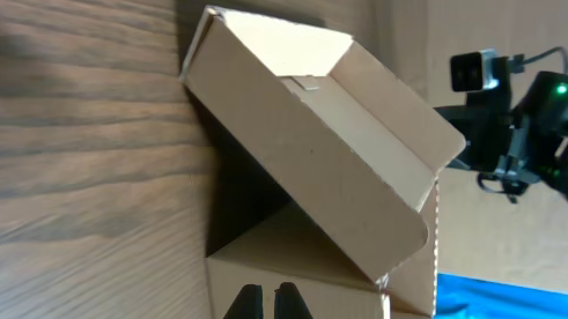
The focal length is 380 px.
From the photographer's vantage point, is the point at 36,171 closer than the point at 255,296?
No

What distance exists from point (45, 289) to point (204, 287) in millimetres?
93

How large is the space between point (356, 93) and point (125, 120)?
0.749ft

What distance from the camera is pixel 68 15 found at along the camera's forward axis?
0.137 metres

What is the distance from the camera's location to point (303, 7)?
31.8cm

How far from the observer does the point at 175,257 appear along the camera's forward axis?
0.189 metres

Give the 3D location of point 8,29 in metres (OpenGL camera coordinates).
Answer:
(-0.090, 0.043, -0.119)

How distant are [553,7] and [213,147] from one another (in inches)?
35.01

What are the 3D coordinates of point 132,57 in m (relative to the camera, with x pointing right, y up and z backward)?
(-0.067, 0.045, -0.163)

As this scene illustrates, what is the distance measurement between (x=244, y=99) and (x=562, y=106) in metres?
0.396

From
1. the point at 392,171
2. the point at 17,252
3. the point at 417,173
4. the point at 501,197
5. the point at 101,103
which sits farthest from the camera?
the point at 501,197

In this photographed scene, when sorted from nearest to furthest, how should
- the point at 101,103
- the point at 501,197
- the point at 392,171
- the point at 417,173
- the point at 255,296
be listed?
1. the point at 255,296
2. the point at 101,103
3. the point at 392,171
4. the point at 417,173
5. the point at 501,197

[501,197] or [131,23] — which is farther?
[501,197]

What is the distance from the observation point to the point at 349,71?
1.120 feet

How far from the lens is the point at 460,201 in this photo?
96.8 centimetres

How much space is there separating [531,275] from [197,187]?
1.008 meters

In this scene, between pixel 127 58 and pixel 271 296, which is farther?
pixel 271 296

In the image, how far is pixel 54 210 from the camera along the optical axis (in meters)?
0.133

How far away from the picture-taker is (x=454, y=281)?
103.9cm

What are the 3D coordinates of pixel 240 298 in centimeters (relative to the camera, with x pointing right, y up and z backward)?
(-1.0, -3.1, -8.2)

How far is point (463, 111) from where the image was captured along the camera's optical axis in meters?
0.396

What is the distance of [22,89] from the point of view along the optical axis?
0.122 metres

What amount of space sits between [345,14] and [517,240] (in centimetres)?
80.1
